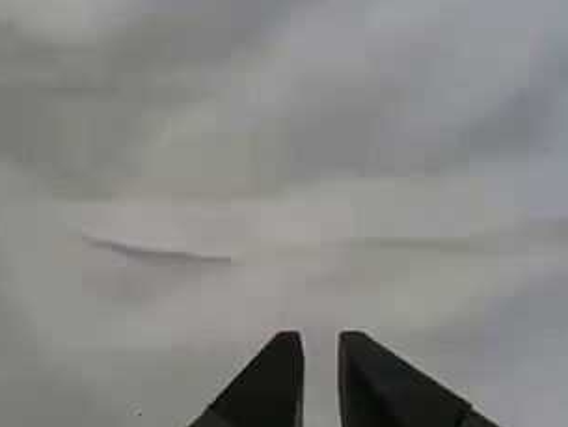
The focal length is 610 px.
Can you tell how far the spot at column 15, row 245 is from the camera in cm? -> 23.3 centimetres
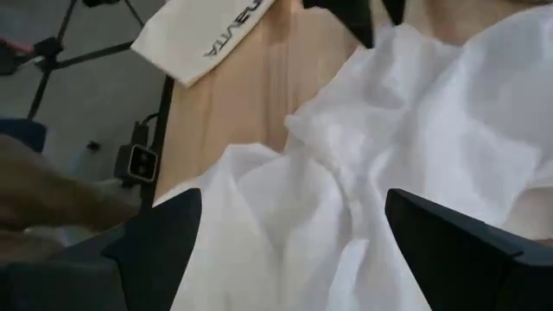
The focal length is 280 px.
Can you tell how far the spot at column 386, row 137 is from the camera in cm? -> 29.7 centimetres
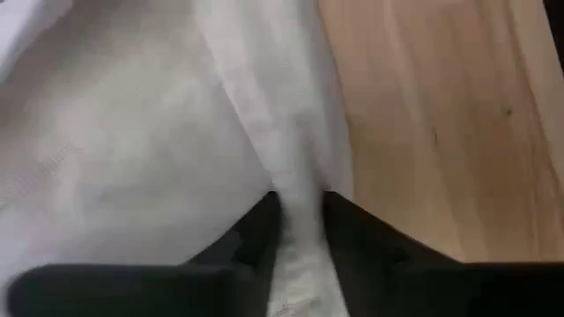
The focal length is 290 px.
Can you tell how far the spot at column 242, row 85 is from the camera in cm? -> 10.4 centimetres
